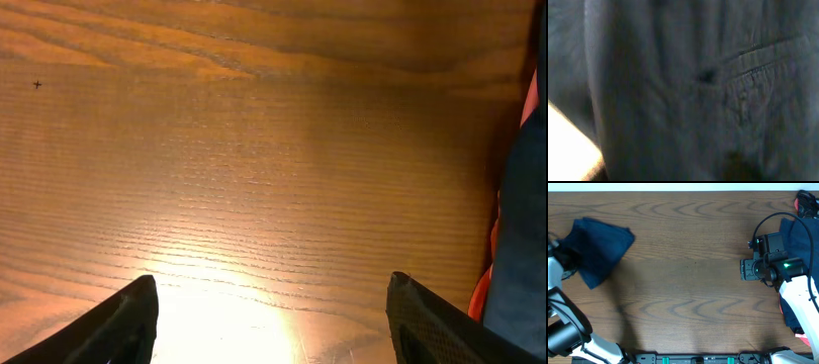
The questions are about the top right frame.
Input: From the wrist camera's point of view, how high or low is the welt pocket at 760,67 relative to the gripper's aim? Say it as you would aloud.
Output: Four millimetres up
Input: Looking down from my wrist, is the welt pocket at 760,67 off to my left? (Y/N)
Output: N
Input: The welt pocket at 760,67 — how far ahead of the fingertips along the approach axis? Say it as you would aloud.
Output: Seventy-four millimetres
